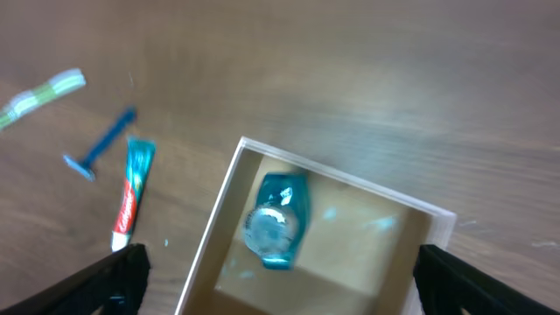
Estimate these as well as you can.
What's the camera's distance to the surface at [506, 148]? From where the picture was taken, the surface at [506, 148] is about 31.8 cm away.
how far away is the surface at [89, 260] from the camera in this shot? From the lens, the surface at [89, 260] is about 38.3 cm away.
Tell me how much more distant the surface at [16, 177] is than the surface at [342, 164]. The depth gap between the surface at [342, 164] and the farther surface at [16, 177] is 6.9 cm.
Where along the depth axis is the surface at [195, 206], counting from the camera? The distance between the lens and the surface at [195, 206] is 36.7 cm.
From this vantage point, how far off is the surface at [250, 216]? The scene depth at the surface at [250, 216] is 17.8 cm.
